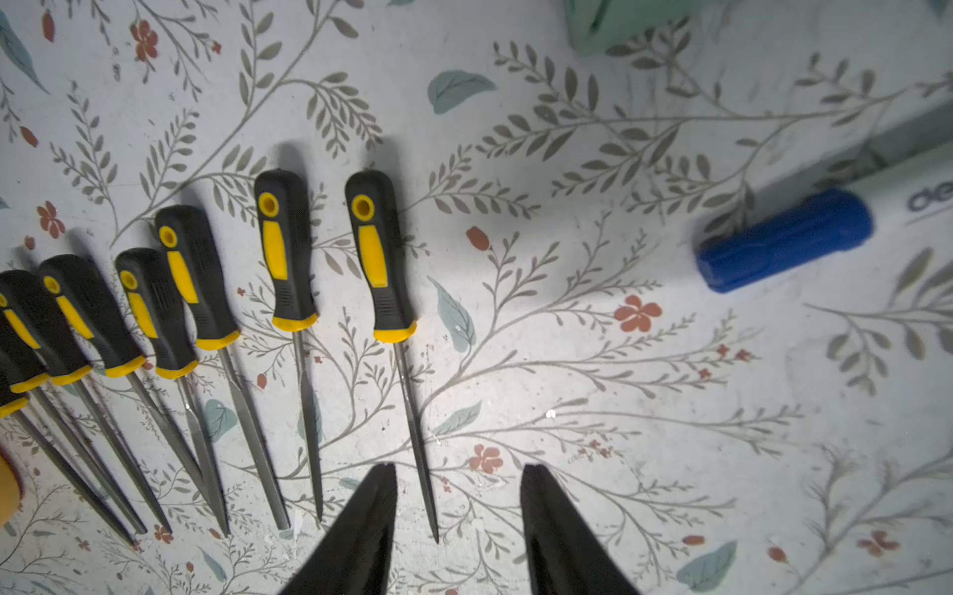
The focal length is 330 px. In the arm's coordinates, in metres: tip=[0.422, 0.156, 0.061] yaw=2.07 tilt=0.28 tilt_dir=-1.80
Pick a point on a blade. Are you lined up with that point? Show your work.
Blade: at (239, 393)
Going straight down, the gripper lands at: (490, 381)
Error right in the image: about -0.128 m
Error up in the image: about -0.020 m
Image right, in the arm's axes = (cos(yaw), sin(yaw)) = (cos(2.07), sin(2.07)) = (-0.479, 0.878)
Image up, in the arm's axes = (-sin(yaw), cos(yaw)) = (-0.878, -0.479)
Move = error right * image right + error up * image up = -0.128 * (-0.479, 0.878) + (-0.020) * (-0.878, -0.479) = (0.079, -0.103) m
Goal = tip + move = (0.422, 0.156) + (0.079, -0.103) = (0.501, 0.053) m
Length of the move = sqrt(0.079^2 + (-0.103)^2) = 0.130 m
Lined up (within 0.02 m)? 0.130 >= 0.02, so no
